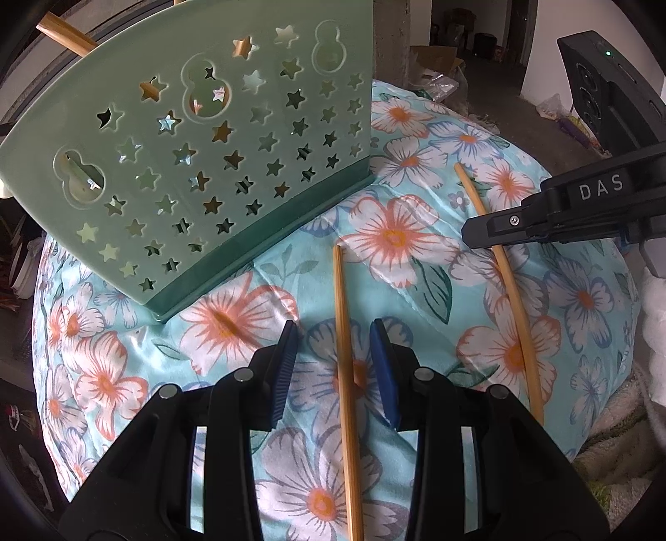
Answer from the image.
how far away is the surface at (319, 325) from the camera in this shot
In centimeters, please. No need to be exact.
about 12 cm

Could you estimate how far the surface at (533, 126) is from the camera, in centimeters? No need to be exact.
about 123 cm

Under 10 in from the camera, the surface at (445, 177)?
yes

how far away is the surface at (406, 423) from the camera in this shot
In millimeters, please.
about 65 mm

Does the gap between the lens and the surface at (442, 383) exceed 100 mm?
no

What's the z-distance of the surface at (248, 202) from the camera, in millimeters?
about 126 mm

